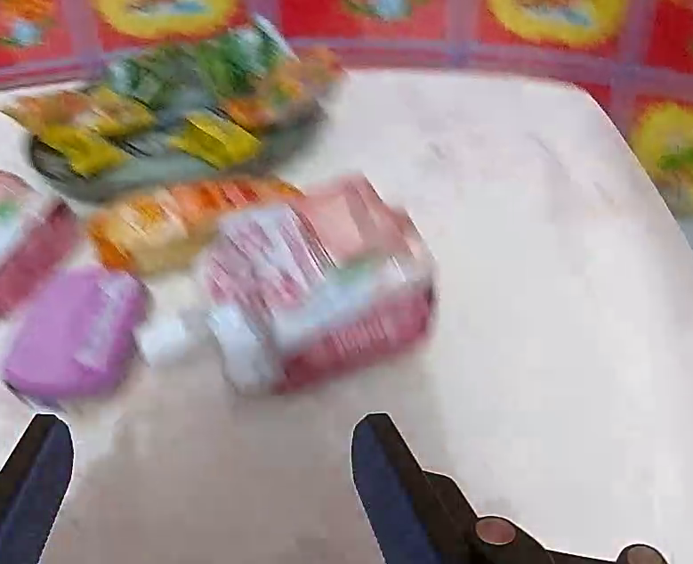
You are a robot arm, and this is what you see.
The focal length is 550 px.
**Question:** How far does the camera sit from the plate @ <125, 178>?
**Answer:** 10.0 inches from the camera.

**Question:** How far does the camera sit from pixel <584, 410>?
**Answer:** 6.7 inches from the camera.

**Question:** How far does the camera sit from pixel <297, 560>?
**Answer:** 5.3 inches from the camera.

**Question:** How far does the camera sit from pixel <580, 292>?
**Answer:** 8.2 inches from the camera.

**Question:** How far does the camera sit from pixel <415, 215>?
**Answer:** 9.6 inches from the camera.

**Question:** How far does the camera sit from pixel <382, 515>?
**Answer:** 3.9 inches from the camera.

